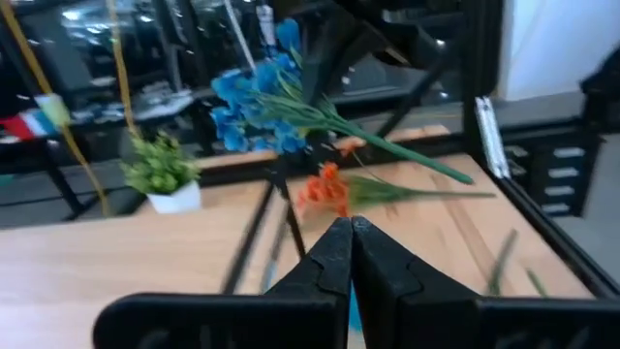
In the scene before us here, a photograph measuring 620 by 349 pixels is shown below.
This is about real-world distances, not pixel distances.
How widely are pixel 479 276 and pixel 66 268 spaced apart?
439 mm

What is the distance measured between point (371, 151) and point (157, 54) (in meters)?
3.259

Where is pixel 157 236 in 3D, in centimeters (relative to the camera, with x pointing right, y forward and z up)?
(-15.2, 30.5, -5.7)

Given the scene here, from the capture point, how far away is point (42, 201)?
9.991ft

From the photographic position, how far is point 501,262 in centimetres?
39.0

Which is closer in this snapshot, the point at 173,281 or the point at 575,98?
the point at 173,281

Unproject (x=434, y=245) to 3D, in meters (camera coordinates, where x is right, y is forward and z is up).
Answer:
(0.170, 0.437, -0.095)

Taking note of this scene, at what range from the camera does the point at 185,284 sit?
0.782ft

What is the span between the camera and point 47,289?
0.262 metres

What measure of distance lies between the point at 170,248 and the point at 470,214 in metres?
0.421

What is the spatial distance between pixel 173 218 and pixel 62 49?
382.3 centimetres

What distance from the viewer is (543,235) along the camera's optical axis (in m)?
0.421

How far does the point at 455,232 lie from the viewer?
17.84 inches

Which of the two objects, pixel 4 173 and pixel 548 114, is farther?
pixel 4 173

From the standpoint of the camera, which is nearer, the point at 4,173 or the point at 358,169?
the point at 358,169

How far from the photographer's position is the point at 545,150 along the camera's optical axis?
2.042 feet

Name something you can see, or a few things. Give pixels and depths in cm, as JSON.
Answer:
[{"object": "orange bloom", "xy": [325, 189], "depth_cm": 57.1}]

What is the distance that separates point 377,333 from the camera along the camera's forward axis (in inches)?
2.90
